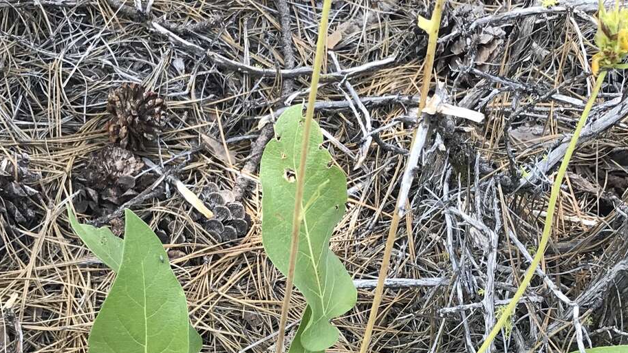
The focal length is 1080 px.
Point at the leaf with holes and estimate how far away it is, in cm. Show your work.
Location: (313, 225)
Edges: (287, 109), (330, 346)
Apparent span = √((330 − 287)² + (346 − 109)²) = 241 px
Real span ≈ 15.1 cm
Distance = focal length × real span ÷ apparent span = 1080 × 15.1 ÷ 241 = 67.7 cm
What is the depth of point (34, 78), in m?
0.85
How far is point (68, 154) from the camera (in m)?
0.83
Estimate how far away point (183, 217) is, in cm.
81.3
